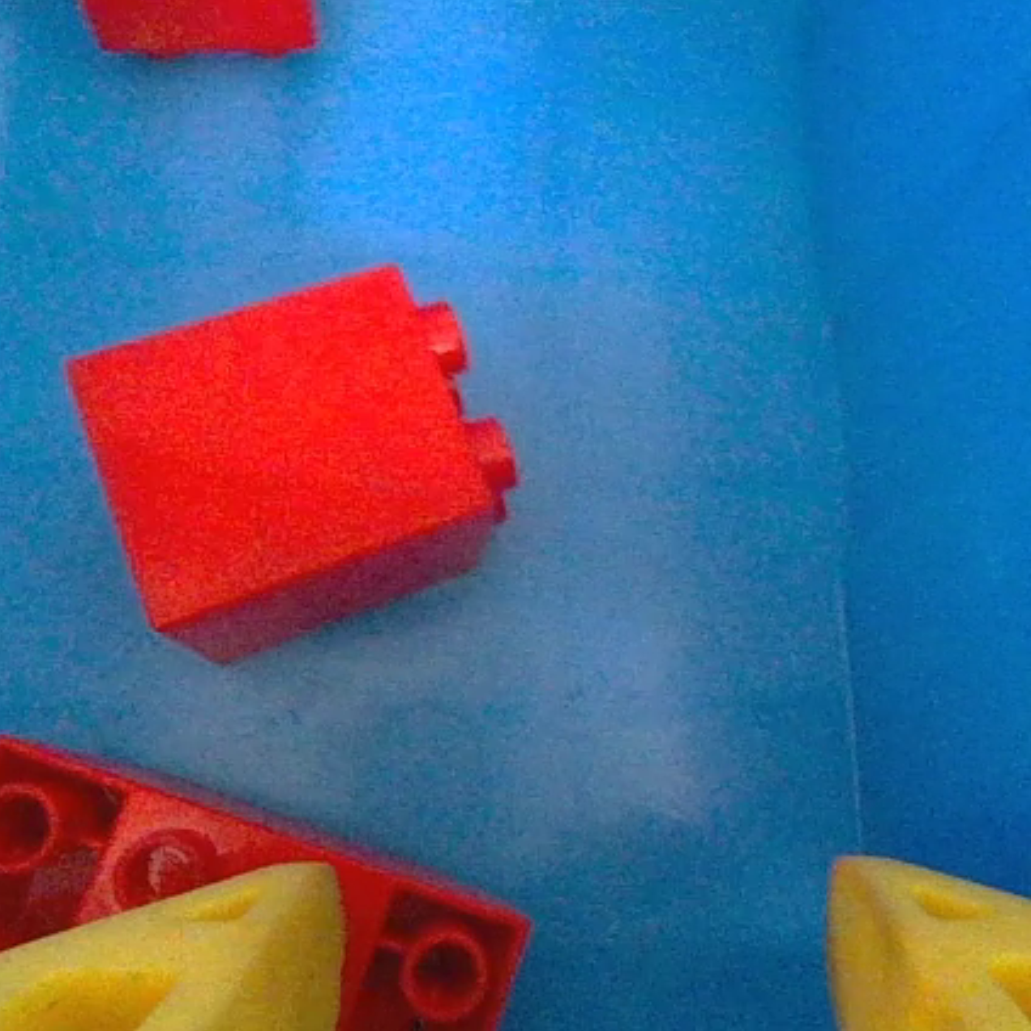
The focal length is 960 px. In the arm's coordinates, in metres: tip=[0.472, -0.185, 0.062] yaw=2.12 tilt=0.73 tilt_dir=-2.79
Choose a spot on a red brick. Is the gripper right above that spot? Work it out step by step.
Red brick: at (288, 458)
Spot straight below the gripper: (532, 886)
Error right in the image ~ -0.031 m
Error up in the image ~ 0.047 m
Image right, in the arm's axes = (cos(yaw), sin(yaw)) = (cos(2.12), sin(2.12)) = (-0.522, 0.853)
Image up, in the arm's axes = (-sin(yaw), cos(yaw)) = (-0.853, -0.522)
Move = error right * image right + error up * image up = -0.031 * (-0.522, 0.853) + 0.047 * (-0.853, -0.522) = (-0.024, -0.051) m
Goal = tip + move = (0.472, -0.185) + (-0.024, -0.051) = (0.448, -0.236) m
Length of the move = sqrt((-0.024)**2 + (-0.051)**2) = 0.056 m
Lined up (within 0.02 m)? 0.056 >= 0.02, so no
